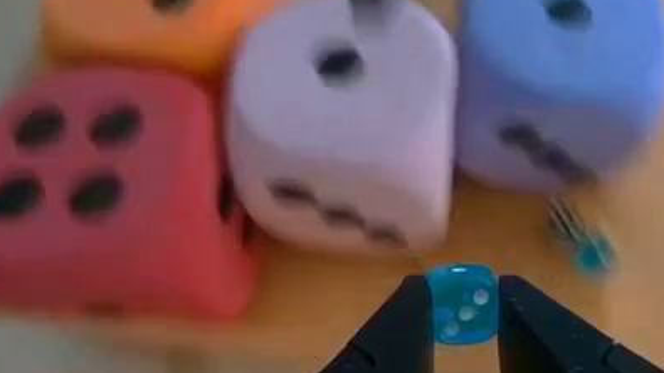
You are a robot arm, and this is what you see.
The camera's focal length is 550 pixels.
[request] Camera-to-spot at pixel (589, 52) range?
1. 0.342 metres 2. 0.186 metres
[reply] 2
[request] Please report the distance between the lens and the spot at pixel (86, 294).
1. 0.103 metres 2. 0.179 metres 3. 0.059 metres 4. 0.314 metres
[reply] 2
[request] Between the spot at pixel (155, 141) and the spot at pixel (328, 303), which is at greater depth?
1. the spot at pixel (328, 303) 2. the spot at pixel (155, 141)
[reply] 1
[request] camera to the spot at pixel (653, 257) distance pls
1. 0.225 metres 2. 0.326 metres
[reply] 1
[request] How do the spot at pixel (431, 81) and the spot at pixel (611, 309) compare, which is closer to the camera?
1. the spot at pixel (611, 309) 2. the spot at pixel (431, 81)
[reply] 2
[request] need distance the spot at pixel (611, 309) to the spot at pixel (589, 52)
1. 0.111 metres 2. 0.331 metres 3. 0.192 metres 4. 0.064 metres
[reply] 1
